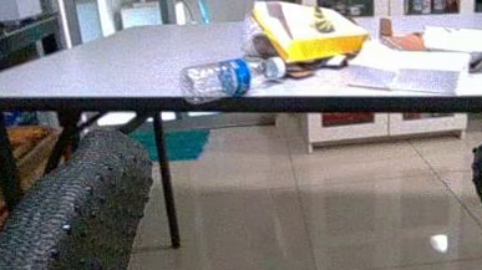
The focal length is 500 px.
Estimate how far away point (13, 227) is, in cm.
6.4
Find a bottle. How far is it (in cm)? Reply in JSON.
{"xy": [227, 79], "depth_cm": 63.1}
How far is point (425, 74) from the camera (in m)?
0.60
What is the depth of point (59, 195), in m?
0.07
